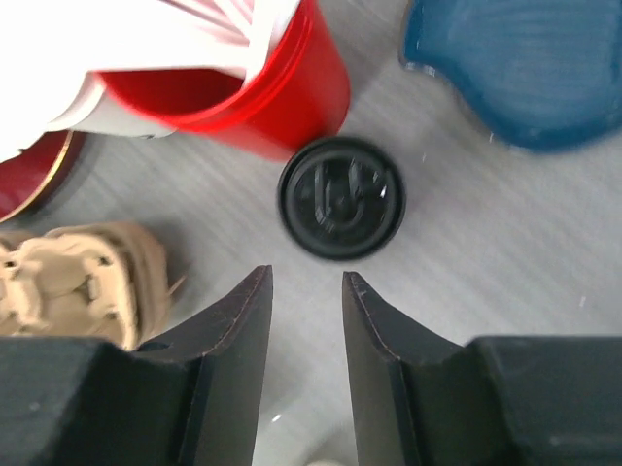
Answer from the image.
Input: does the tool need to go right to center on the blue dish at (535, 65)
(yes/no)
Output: Yes
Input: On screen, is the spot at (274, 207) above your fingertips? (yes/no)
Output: Yes.
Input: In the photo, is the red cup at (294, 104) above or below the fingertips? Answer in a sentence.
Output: The red cup at (294, 104) appears above the fingertips in the photo.
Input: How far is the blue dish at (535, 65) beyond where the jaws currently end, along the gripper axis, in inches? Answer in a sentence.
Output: In the gripper's forward direction, the gap from the tips to the blue dish at (535, 65) measures 6.7 in.
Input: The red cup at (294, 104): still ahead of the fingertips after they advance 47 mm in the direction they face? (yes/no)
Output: Yes
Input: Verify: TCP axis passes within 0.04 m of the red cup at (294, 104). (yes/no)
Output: Yes
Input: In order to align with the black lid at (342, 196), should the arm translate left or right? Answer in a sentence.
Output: Relative to my fingers, the black lid at (342, 196) is on my right.
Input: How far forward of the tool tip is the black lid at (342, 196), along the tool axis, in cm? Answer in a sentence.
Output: Along the tool axis, the black lid at (342, 196) sits beyond the tool tip by 10.3 cm.
